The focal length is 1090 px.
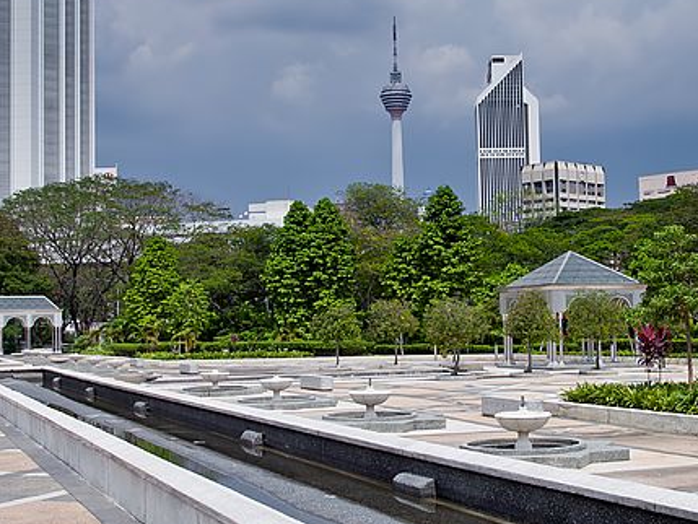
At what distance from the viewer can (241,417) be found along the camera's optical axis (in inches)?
658

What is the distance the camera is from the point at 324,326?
41.4 meters

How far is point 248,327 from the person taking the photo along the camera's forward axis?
57.3 m

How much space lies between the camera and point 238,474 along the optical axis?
485 inches

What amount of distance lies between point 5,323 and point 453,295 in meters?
25.2

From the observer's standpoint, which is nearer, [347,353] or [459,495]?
[459,495]

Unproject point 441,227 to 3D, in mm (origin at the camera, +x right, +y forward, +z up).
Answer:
(4200, 48859, 1564)

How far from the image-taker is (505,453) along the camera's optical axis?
37.0 ft

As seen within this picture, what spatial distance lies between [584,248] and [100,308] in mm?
30922

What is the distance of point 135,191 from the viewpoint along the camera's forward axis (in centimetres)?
6431

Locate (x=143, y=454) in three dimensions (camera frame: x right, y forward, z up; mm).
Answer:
(-1714, 9208, -1623)

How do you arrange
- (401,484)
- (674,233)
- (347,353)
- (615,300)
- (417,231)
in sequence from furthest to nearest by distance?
(417,231) > (347,353) > (615,300) > (674,233) > (401,484)

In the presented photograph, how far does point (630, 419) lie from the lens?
51.0ft

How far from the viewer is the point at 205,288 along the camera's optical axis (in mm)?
57511

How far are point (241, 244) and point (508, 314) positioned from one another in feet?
101

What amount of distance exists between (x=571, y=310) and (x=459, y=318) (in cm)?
335

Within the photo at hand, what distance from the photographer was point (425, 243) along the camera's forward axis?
4876 centimetres

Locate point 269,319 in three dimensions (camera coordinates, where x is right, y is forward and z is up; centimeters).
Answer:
(-408, 5652, -301)

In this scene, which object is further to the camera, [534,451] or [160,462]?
[534,451]

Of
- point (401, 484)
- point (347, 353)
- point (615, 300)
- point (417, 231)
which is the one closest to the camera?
point (401, 484)

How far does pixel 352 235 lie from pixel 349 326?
16.3 metres

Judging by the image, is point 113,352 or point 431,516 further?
point 113,352

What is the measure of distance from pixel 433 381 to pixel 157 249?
87.6 ft
